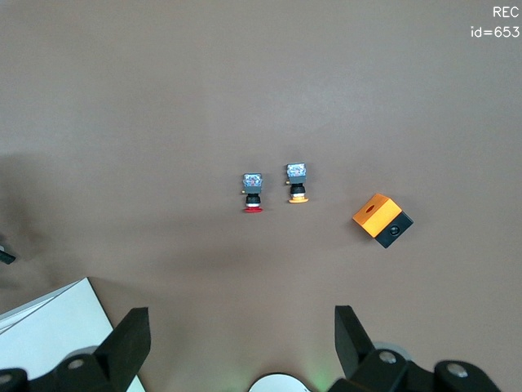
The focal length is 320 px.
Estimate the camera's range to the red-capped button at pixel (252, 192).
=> Roughly 25 inches.
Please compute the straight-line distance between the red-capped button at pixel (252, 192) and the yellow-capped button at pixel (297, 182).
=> 4 inches or so.
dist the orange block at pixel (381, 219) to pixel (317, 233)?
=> Looks like 5 inches.
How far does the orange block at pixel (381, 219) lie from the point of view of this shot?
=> Approximately 23 inches.
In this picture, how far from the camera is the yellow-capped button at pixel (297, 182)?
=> 24 inches or so.
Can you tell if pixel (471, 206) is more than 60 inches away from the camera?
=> Nope
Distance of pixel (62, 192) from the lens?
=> I'd say 26 inches.
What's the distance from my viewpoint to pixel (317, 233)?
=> Estimated at 26 inches.
